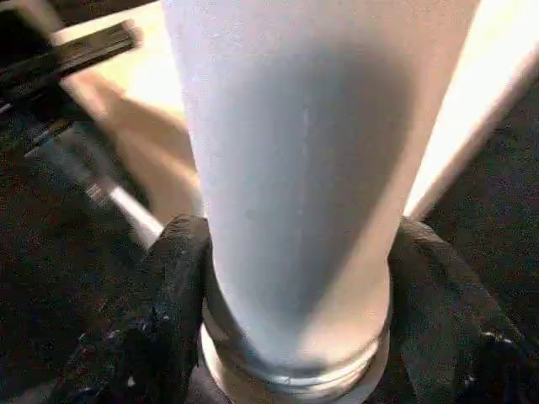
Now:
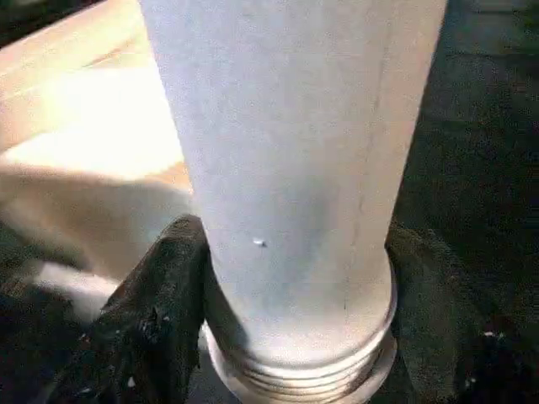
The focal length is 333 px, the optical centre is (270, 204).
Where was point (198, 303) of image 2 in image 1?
on the gripper
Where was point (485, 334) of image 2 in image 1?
on the gripper
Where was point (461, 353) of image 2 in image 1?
on the gripper
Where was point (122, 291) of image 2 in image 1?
on the gripper
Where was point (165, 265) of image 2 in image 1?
on the gripper
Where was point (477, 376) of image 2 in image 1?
on the gripper
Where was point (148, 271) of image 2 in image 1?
on the gripper
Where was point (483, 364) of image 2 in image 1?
on the gripper
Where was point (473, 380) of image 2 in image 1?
on the gripper
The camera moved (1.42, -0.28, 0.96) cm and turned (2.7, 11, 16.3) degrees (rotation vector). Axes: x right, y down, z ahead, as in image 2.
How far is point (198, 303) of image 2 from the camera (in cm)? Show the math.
Match in image 1: it moves with the camera, so can't triangulate
Depth by eye ≈ 8.4 cm
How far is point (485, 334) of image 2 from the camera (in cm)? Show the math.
Match in image 1: it moves with the camera, so can't triangulate
Depth by eye ≈ 6.1 cm
